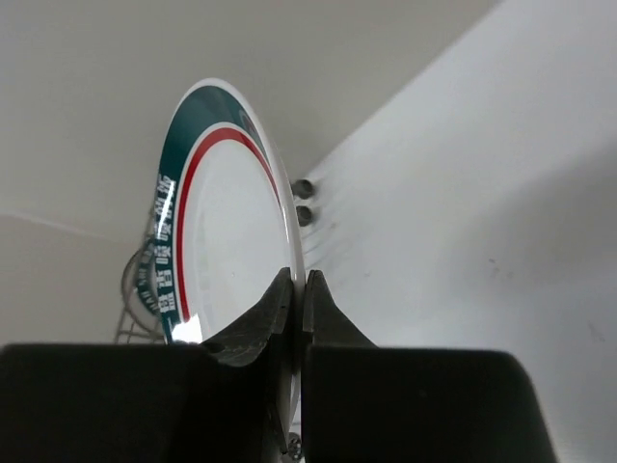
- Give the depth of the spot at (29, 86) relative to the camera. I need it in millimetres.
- Depth: 495 mm.
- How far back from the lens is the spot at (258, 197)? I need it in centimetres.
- 17.4 cm from the camera.
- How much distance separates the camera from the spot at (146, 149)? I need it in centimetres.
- I'd say 60.5 cm.
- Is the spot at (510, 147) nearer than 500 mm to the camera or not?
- yes
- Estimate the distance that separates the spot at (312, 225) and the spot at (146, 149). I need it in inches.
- Looks like 11.6 in.
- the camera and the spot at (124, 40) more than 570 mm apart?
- no
